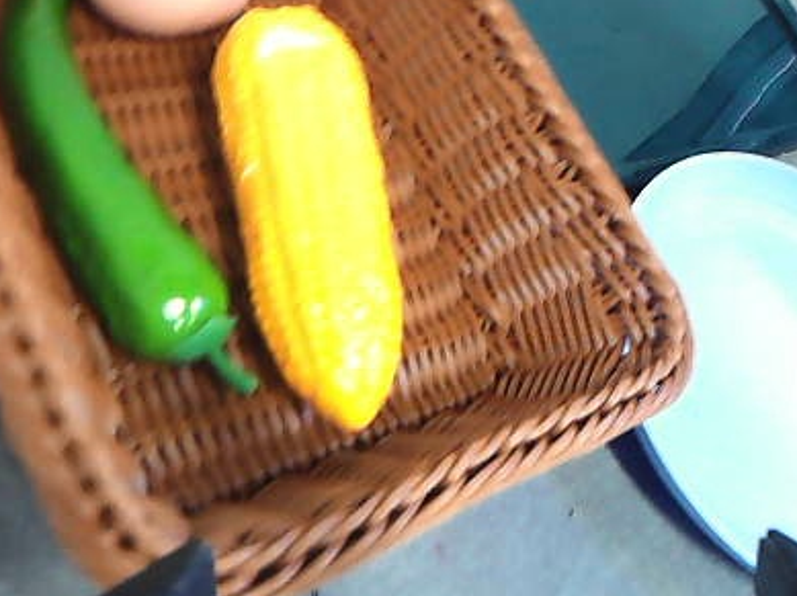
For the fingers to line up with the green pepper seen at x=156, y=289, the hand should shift 9.0 cm to the left.
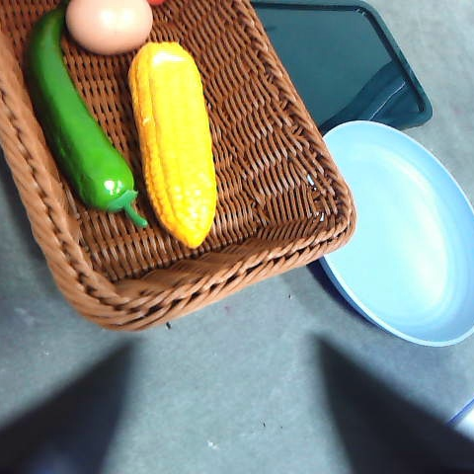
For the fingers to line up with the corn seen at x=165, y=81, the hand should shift 3.9 cm to the left.
